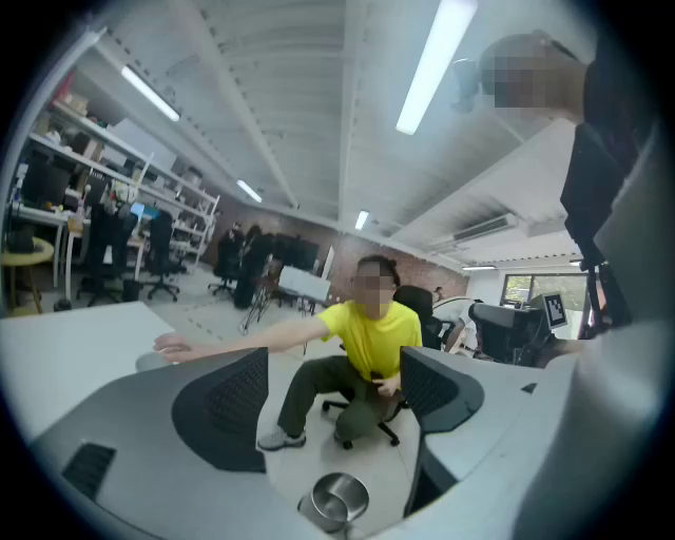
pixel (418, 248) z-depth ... 498.8cm.
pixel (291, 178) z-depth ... 346.7cm.
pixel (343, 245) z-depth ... 504.6cm.
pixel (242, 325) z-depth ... 201.3cm.
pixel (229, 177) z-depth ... 377.6cm.
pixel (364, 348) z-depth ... 76.3cm.
